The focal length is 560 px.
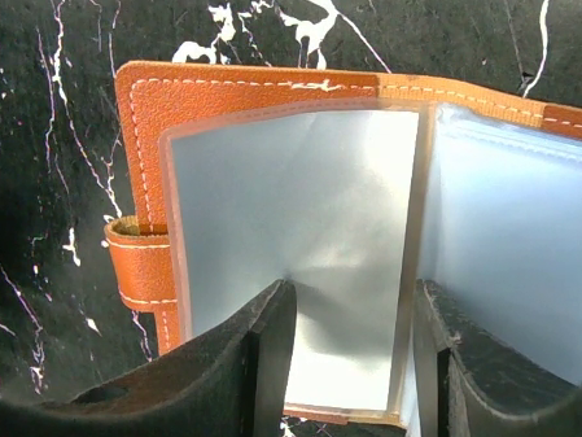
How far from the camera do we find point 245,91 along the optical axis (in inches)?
5.02

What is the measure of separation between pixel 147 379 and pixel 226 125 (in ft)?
0.195

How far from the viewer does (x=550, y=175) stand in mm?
109

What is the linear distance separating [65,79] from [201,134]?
0.332ft

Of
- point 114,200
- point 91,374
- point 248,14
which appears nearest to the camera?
point 248,14

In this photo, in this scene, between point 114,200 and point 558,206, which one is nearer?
point 558,206

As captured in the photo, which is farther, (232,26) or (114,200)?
(114,200)

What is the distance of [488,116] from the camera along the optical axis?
11.9 centimetres

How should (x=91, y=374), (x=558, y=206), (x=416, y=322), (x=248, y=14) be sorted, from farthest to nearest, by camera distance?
1. (x=91, y=374)
2. (x=248, y=14)
3. (x=416, y=322)
4. (x=558, y=206)

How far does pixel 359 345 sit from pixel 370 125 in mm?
61

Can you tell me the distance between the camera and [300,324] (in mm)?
149

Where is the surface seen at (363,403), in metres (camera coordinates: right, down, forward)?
(0.021, 0.054, 0.160)

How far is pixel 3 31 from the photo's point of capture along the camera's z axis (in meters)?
0.215

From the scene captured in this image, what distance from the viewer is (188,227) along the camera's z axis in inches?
5.31

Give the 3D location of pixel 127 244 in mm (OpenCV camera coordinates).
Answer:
(-38, 6, 139)

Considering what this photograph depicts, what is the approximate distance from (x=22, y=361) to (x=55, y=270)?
0.070 meters

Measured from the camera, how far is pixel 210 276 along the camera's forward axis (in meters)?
0.140

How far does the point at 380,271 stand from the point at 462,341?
47mm

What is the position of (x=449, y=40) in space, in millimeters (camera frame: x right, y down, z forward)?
(37, -41, 126)

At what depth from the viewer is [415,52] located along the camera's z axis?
5.19 inches

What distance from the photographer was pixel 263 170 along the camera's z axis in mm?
128

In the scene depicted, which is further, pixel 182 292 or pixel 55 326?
pixel 55 326

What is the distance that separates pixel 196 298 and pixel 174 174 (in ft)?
0.105
